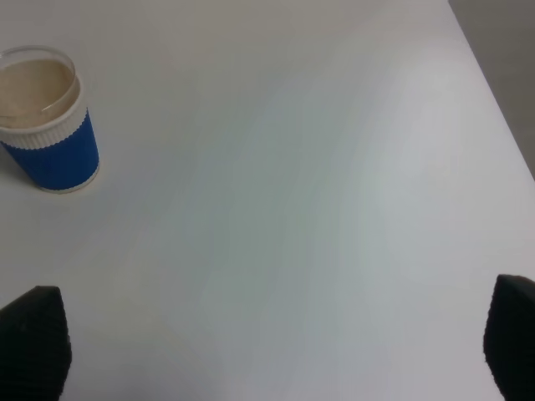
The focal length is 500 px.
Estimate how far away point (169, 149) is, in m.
0.45
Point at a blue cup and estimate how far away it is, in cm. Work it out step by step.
Location: (47, 134)
Edges: (27, 46), (59, 192)
Span in pixels = √((59 - 27)² + (192 - 46)²) = 149 px
Actual span ≈ 11.4 cm
Distance = focal length · actual span / span in pixels = 500 · 11.4 / 149 = 38.3 cm
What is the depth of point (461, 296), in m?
0.36
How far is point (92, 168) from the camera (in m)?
0.41
